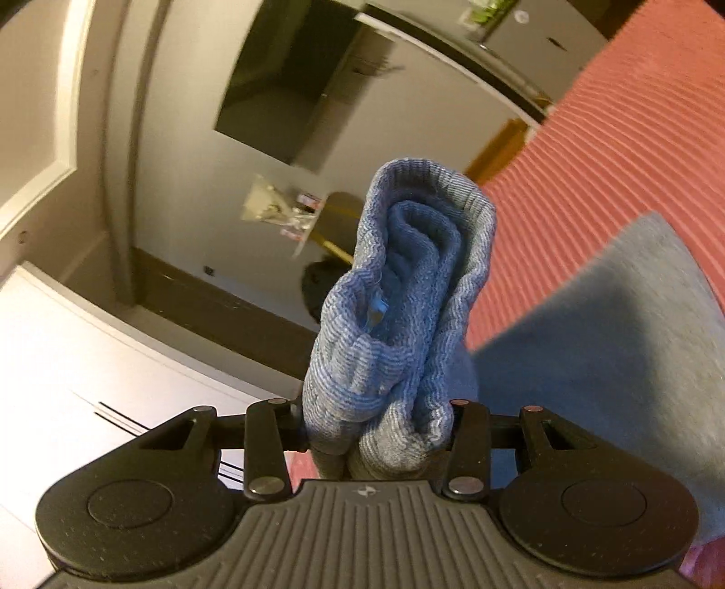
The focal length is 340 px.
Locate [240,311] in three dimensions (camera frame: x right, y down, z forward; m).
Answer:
(-1.289, 0.000, 3.152)

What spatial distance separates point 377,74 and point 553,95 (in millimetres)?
905

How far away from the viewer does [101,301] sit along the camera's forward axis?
10.137 ft

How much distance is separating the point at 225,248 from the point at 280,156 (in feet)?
3.615

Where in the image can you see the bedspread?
(612, 150)

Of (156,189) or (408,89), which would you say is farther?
(156,189)

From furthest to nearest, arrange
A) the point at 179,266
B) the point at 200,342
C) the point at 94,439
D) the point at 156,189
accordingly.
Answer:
the point at 200,342, the point at 179,266, the point at 156,189, the point at 94,439

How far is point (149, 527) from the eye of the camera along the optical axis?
4.0cm

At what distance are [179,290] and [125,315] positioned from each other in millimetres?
1188

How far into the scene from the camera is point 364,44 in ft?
4.346

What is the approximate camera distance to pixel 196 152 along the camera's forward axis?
1.927 metres

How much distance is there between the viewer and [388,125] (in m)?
1.672

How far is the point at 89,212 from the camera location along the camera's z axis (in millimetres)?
2233

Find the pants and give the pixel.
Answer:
[408, 290]

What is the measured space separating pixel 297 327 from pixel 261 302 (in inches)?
17.31

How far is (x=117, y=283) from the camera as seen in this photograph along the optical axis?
3.186 m

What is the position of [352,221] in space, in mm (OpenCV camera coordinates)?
(-126, -580, 2128)

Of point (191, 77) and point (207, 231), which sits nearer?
point (191, 77)

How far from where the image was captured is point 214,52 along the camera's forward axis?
1.397 metres
